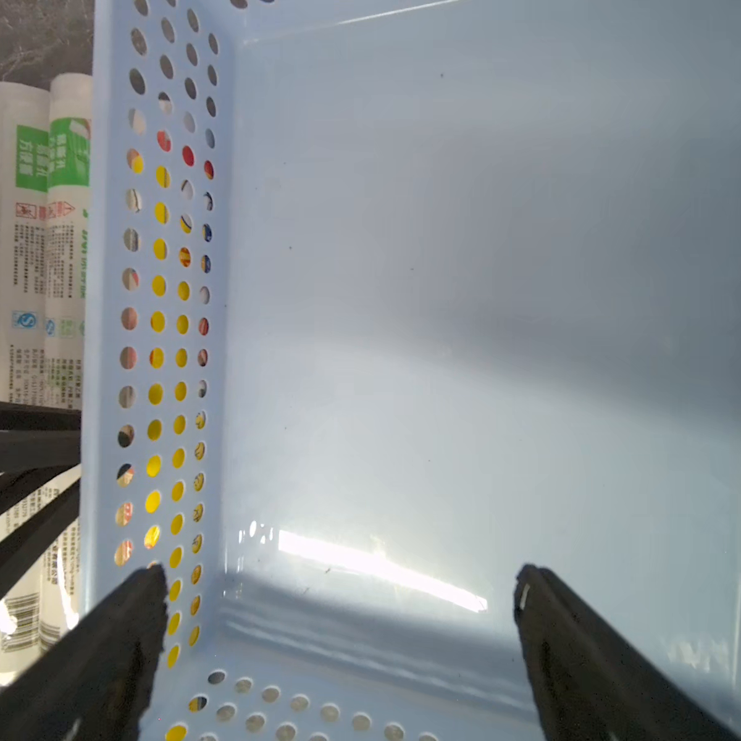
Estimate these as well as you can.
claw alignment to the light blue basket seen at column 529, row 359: 0.08 m to the right, then 0.01 m up
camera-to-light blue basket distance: 0.18 m
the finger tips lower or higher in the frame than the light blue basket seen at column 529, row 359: lower
